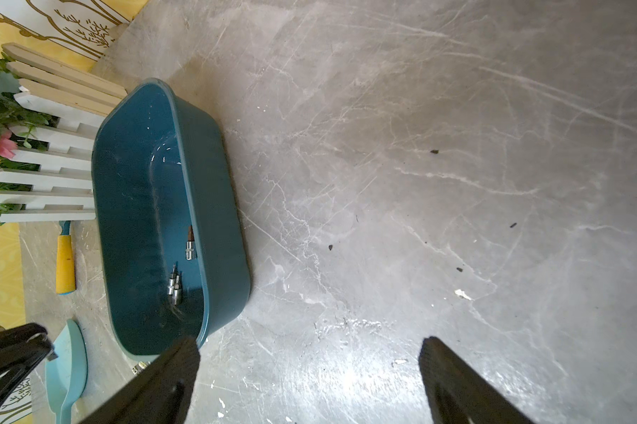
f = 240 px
the dark teal storage box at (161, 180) ahead of fingertips along the gripper's pointing direction - 24.1 centimeters
lateral gap from the gripper to the dark teal storage box - left by 19.4 centimeters
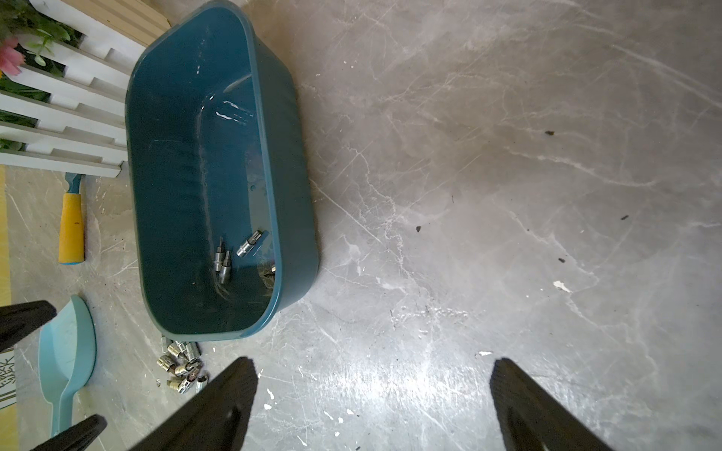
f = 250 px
the dark teal storage box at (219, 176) ahead of fingertips along the gripper's pointing direction - 21.5 centimeters
lateral gap from the gripper to the dark teal storage box - left by 16.9 centimeters
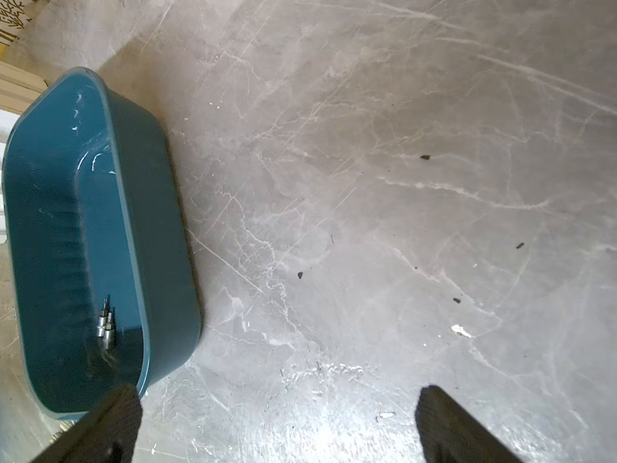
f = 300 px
the dark teal storage box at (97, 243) ahead of fingertips along the gripper's pointing direction - 21.2 centimeters
lateral gap from the gripper to the dark teal storage box - left by 18.7 centimeters
